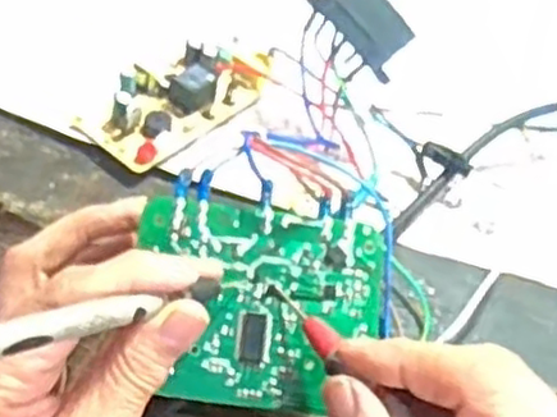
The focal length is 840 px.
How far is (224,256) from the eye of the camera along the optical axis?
0.331 m

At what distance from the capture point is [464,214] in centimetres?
39.3

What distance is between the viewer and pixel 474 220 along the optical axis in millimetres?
391

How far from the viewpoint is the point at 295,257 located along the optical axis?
33.5 cm

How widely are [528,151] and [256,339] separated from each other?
0.188 metres

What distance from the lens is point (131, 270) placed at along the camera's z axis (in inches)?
11.19

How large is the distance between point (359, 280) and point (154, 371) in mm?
92

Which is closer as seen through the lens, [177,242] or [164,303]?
[164,303]

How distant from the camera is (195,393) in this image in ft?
1.035

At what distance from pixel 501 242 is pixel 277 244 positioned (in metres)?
0.112

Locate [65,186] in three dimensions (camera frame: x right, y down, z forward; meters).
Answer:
(-0.096, -0.010, 0.371)

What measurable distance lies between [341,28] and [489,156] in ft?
0.343

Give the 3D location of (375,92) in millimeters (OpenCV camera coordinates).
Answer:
(49, -60, 435)

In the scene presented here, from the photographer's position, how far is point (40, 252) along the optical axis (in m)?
0.317

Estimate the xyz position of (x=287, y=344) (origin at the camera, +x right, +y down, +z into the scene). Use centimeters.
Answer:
(0.3, 5.2, 32.5)

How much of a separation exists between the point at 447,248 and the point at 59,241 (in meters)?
0.168

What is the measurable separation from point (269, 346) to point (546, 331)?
119 mm

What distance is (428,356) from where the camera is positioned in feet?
0.885

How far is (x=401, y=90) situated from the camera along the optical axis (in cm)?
44.2
